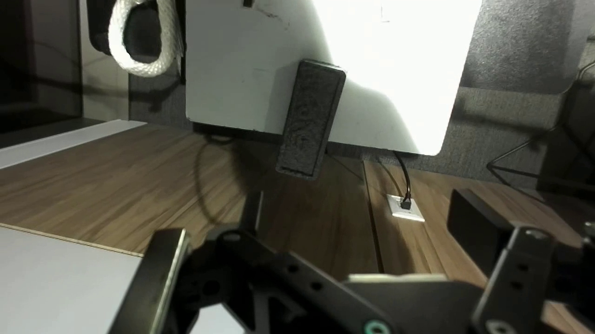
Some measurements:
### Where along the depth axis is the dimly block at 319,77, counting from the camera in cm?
35.9 cm

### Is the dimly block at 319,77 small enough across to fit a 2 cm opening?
no

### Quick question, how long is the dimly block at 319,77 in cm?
12.9 cm

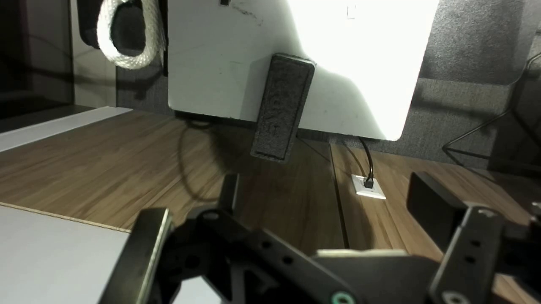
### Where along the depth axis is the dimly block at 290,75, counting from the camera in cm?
35.8 cm

